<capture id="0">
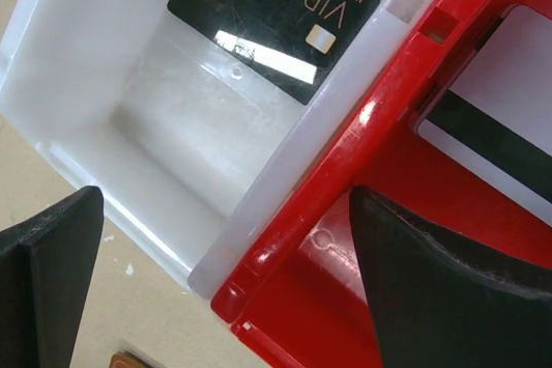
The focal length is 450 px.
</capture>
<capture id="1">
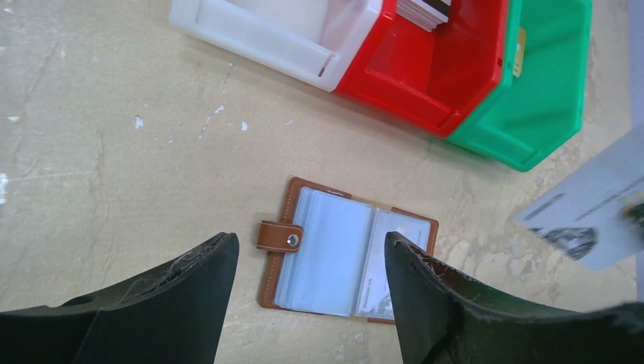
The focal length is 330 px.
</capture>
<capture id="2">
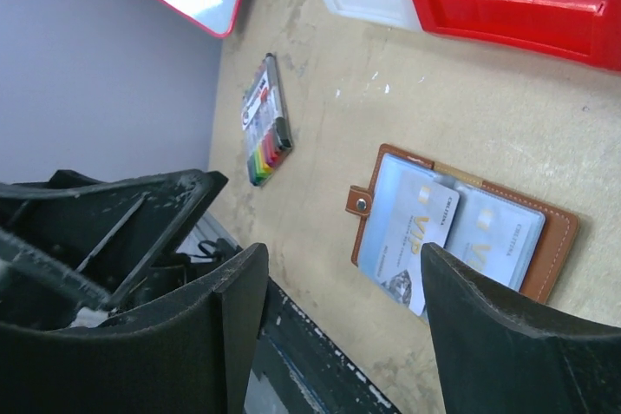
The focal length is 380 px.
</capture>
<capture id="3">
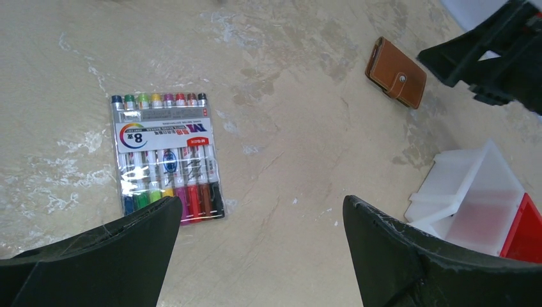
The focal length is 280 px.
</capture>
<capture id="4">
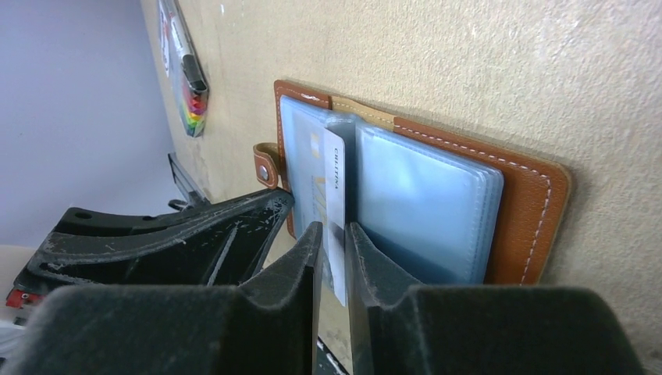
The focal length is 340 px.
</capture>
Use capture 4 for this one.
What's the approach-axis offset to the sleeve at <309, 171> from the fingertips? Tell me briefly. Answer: It's 3 centimeters.
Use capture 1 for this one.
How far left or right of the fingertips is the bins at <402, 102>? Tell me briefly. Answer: That's 7 centimeters to the right.
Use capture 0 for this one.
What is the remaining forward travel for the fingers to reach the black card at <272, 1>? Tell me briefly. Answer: About 9 centimeters along the axis.
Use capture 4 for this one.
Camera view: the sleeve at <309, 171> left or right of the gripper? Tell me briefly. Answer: The sleeve at <309, 171>? left.
